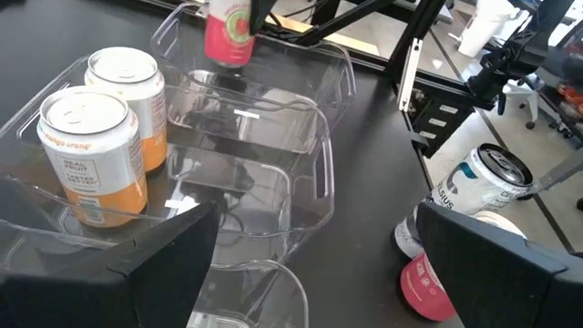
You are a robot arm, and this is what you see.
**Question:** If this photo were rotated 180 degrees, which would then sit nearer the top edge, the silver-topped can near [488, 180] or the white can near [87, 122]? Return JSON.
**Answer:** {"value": "the silver-topped can"}

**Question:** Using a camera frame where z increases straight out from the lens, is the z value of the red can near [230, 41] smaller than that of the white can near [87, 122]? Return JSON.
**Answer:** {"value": "no"}

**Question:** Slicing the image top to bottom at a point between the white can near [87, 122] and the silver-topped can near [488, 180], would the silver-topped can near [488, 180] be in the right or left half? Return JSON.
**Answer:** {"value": "right"}

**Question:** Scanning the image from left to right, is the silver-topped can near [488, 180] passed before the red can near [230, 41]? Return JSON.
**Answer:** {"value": "no"}

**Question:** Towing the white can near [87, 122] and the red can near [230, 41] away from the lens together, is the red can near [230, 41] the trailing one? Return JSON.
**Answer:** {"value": "no"}

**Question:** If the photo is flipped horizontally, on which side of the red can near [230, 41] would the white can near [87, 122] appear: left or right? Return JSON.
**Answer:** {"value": "right"}

